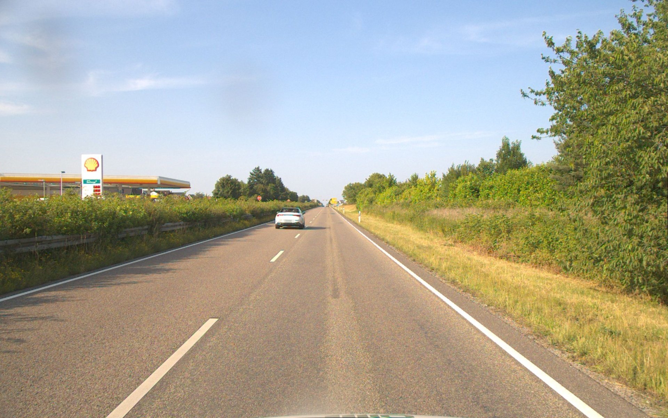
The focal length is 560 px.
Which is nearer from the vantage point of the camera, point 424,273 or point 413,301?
point 413,301

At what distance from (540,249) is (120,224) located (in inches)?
533

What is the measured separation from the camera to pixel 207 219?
2900 centimetres

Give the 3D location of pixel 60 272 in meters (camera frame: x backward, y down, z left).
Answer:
(-11.82, 1.34, 5.88)

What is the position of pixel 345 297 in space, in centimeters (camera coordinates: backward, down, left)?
(-965, 151, -11)

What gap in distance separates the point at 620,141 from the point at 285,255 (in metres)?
10.2

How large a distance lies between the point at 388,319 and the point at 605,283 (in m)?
8.56

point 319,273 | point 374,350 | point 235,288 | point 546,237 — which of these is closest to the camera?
point 374,350

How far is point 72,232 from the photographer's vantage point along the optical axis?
13.5 m

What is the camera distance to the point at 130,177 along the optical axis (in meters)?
79.4

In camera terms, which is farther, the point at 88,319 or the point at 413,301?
the point at 413,301

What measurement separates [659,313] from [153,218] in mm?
15854

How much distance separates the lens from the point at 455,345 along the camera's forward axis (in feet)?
20.7

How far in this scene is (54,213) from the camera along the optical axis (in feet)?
40.2

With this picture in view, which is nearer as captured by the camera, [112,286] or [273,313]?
[273,313]

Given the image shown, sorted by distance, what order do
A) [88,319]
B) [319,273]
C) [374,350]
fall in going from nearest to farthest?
[374,350]
[88,319]
[319,273]

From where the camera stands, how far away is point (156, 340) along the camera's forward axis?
6332 millimetres

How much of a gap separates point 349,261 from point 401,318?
27.3 ft

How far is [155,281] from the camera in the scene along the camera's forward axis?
11.4 metres

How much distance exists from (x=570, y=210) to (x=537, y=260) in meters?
6.01

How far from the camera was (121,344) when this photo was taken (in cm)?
623

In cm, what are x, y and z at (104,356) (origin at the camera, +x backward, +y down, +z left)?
(-570, 146, 238)

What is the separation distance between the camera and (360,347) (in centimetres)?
621
